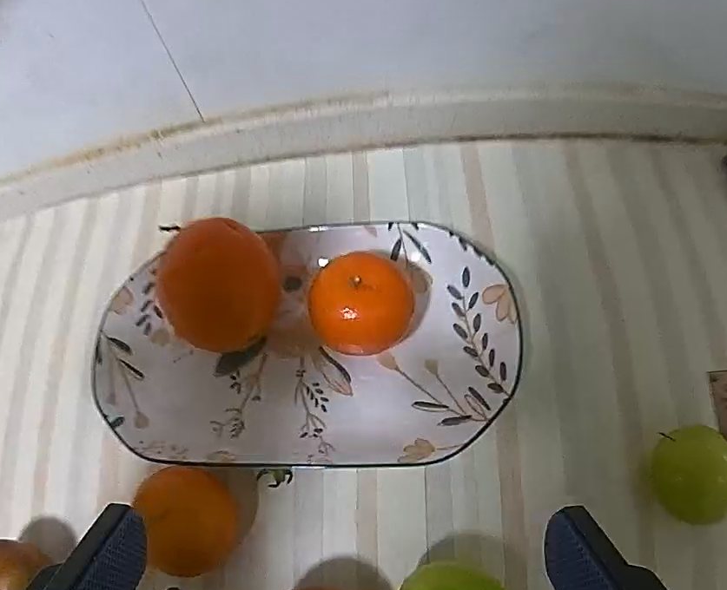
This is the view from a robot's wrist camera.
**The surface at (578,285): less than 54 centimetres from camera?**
Yes.

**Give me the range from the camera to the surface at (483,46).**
About 34.5 centimetres.

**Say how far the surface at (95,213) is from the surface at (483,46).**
About 34.2 centimetres.

